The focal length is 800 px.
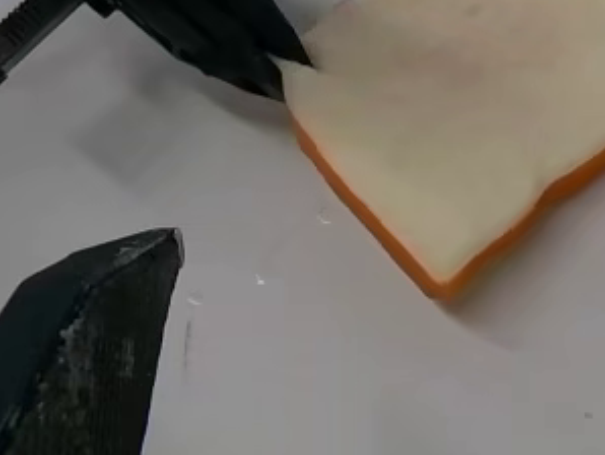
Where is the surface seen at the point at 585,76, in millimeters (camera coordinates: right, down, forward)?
(81, -43, 220)

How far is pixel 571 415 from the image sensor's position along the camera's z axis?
179mm

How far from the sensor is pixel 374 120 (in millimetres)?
234

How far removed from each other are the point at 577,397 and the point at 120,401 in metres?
0.129

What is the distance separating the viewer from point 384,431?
0.633 ft

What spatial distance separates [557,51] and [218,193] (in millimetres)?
112

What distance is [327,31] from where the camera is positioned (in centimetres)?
26.3

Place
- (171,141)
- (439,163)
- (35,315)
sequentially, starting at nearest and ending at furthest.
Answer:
(35,315)
(439,163)
(171,141)

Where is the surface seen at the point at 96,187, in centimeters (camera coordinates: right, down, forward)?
(-6.8, -1.3, 27.4)

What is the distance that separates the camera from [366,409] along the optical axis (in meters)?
0.198

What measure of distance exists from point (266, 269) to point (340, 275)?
0.023 m

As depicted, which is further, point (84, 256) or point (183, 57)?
point (183, 57)

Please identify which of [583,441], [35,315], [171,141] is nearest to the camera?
[35,315]

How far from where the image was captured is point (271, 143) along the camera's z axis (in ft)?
0.850

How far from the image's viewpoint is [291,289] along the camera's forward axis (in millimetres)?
225

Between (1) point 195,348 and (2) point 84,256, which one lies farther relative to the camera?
(1) point 195,348

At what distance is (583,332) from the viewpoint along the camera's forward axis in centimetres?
18.9

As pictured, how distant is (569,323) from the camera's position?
0.191 m

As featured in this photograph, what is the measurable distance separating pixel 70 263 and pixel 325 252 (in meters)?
0.147

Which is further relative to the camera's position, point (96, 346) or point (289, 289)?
point (289, 289)

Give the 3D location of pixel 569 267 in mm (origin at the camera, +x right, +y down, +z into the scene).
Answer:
(68, 10, 200)

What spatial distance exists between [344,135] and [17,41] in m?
0.109

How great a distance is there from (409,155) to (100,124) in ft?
0.407
